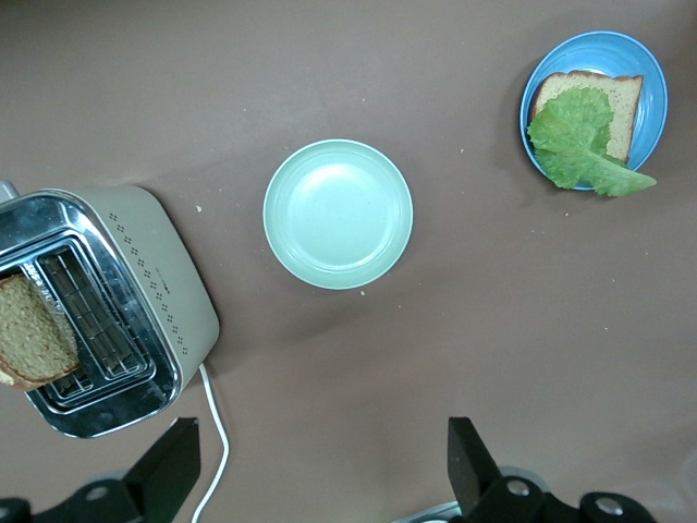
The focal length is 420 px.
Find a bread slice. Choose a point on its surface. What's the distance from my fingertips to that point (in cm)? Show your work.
Where the fingertips would meet: pixel (325, 425), depth ≈ 16.4 cm
Bread slice: pixel (37, 348), depth ≈ 40.0 cm
Forward = object depth - fingertip depth = 40.0 - 16.4 = 23.6 cm
Right of the fingertips ≈ -29.1 cm
Down from the fingertips ≈ 1.6 cm
Total distance = √(forward² + right² + down²) = √(23.6² + (-29.1)² + 1.6²) = 37.5 cm
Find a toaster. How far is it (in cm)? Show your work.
Pixel: (102, 253)
Edges: (84, 189), (136, 422)
Size in the image = √((136 - 84)² + (422 - 189)²) = 239 px
Actual size ≈ 24.3 cm
Depth = focal length × actual size / size in the image = 420 × 24.3 / 239 = 42.7 cm
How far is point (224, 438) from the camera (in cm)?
64.1
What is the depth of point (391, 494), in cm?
68.4
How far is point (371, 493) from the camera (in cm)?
68.1
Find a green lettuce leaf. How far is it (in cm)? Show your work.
Pixel: (570, 131)
Edges: (555, 99), (610, 195)
Size in the image = √((610 - 555)² + (195 - 99)²) = 111 px
Actual size ≈ 14.5 cm
Depth = focal length × actual size / size in the image = 420 × 14.5 / 111 = 54.9 cm
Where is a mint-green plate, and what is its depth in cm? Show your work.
Pixel: (338, 202)
Edges: (338, 140), (338, 289)
Size in the image = 289 - 140 = 149 px
Actual size ≈ 20.0 cm
Depth = focal length × actual size / size in the image = 420 × 20.0 / 149 = 56.4 cm
